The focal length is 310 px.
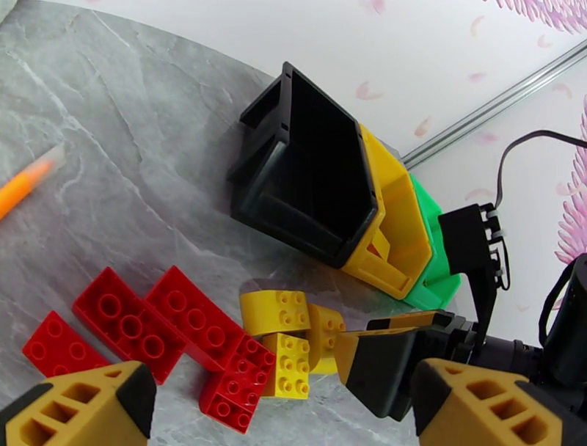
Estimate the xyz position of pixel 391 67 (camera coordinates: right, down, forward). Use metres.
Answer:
(0.186, -0.284, 0.458)

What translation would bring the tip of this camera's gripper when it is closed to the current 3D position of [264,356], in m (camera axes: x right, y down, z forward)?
(-0.016, 0.036, 0.102)

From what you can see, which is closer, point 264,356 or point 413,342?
point 413,342

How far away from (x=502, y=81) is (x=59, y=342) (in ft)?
2.797

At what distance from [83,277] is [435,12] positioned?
0.556 meters

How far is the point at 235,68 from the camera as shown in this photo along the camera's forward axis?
1.211 ft

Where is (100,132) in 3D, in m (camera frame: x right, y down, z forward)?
(-0.142, -0.075, 0.198)

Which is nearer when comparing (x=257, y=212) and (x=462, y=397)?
(x=462, y=397)

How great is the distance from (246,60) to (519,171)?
2.119 feet

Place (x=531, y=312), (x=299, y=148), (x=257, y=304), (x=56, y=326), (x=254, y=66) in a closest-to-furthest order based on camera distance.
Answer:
(x=56, y=326)
(x=257, y=304)
(x=299, y=148)
(x=254, y=66)
(x=531, y=312)

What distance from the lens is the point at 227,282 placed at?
0.227 metres

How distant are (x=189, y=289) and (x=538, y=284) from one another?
726mm

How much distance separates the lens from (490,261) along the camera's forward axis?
15.9 centimetres

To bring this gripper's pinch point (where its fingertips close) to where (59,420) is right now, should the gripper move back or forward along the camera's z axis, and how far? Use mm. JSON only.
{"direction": "back", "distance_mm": 38}

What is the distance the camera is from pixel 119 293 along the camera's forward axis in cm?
14.8

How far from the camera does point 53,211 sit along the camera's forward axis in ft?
0.499

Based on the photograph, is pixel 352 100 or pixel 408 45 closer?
pixel 408 45

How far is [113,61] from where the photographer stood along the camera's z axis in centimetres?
22.9

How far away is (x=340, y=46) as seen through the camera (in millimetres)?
402

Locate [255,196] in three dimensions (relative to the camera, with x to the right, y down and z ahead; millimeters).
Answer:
(-21, -24, 222)

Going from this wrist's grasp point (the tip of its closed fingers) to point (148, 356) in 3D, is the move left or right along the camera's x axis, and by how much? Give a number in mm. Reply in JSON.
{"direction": "left", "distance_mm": 75}

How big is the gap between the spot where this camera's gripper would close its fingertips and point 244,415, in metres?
0.101

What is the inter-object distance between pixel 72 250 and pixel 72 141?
3.33 inches

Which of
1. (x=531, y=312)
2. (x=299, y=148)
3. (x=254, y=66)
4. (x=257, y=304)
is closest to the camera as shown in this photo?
(x=257, y=304)

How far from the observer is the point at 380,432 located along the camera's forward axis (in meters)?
0.264

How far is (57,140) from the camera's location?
0.168 metres

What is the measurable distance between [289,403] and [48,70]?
1.141ft
